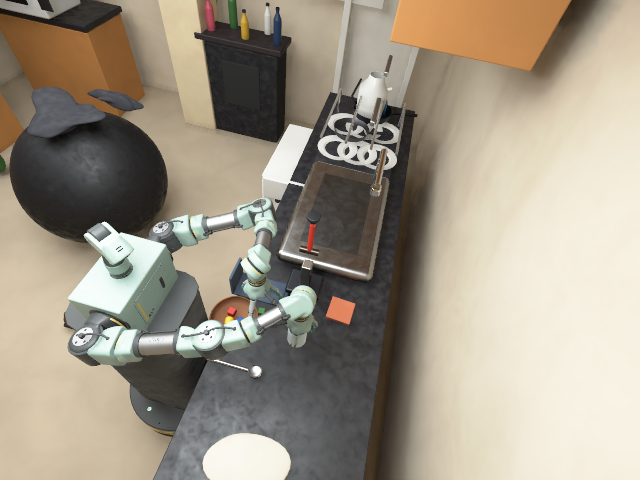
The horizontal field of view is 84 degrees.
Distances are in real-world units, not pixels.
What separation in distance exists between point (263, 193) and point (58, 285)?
164.8cm

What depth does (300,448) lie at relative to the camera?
124.9 cm

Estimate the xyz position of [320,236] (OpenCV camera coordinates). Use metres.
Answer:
(0.003, -0.018, 1.773)

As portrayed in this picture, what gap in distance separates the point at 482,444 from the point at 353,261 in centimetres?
90.4

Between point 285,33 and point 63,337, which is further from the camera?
point 285,33

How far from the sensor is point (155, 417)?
1.833m

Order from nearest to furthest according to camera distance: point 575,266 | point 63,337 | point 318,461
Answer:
1. point 575,266
2. point 318,461
3. point 63,337

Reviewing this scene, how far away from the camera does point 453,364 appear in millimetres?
1324

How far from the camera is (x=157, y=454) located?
6.377 feet

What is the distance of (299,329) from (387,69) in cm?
117.2

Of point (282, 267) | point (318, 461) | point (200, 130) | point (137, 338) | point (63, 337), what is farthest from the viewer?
point (200, 130)

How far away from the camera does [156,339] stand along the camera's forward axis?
1005 millimetres

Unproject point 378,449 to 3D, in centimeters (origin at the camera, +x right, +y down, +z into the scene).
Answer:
(34.3, 122.8, 206.9)

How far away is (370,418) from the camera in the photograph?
1.333 m

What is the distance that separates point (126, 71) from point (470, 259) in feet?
12.774

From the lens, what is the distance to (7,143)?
10.759ft

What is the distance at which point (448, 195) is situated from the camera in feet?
6.691

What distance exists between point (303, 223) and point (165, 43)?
124.63 inches

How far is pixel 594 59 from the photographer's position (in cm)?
91.8

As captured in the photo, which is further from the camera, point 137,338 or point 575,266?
point 137,338

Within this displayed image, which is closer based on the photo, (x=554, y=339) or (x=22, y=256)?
(x=554, y=339)

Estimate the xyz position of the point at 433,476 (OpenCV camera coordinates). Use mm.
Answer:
(400, 833, 1243)

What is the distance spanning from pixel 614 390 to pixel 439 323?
40.00 inches
